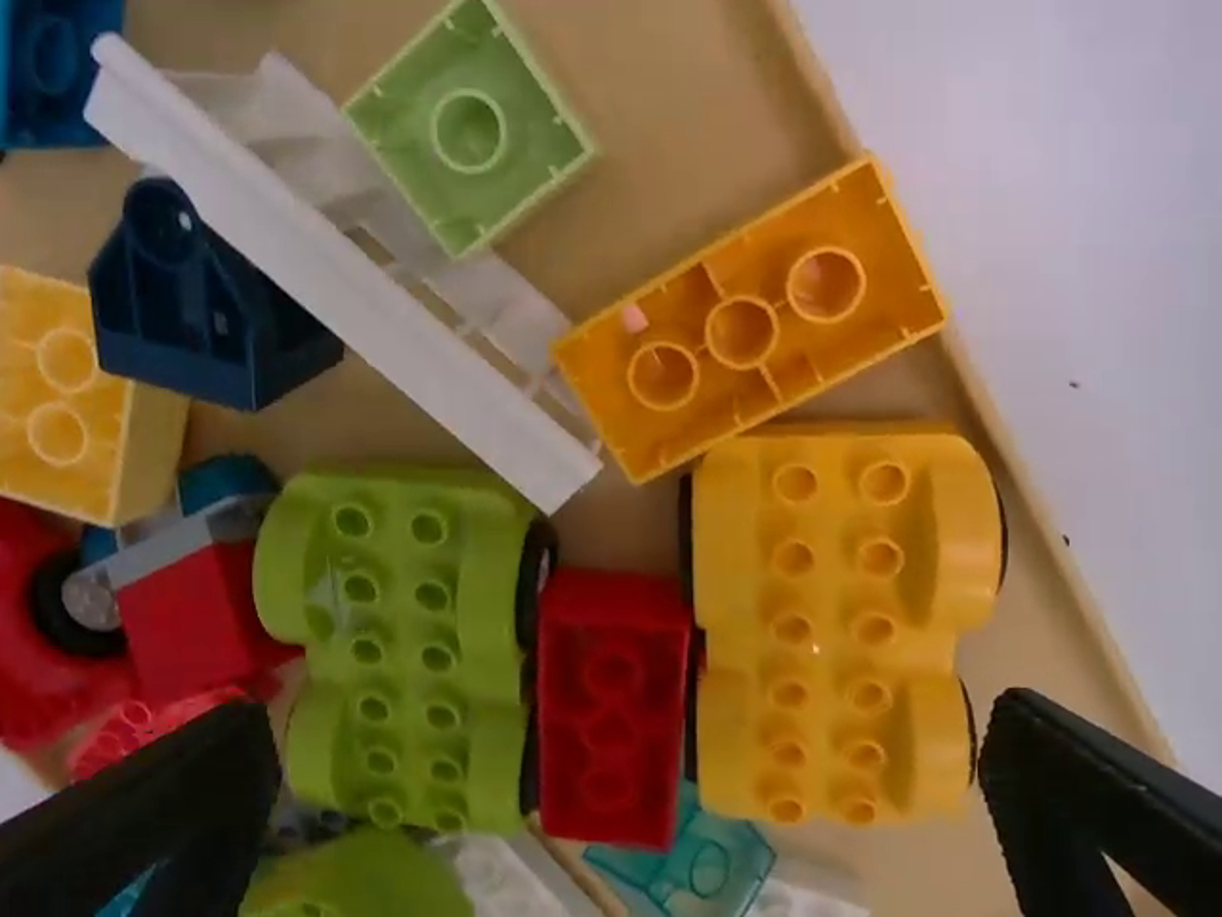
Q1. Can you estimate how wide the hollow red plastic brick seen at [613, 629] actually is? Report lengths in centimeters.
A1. around 3.2 centimeters

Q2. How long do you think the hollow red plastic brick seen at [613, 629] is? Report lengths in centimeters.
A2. around 6.1 centimeters

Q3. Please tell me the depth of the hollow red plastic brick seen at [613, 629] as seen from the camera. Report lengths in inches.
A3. around 6.1 inches

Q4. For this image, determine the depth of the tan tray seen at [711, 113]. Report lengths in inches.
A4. around 5.6 inches

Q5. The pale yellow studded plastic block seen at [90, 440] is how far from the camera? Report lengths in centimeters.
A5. around 16.1 centimeters

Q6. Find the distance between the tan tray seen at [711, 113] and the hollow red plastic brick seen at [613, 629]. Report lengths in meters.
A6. around 0.104 meters

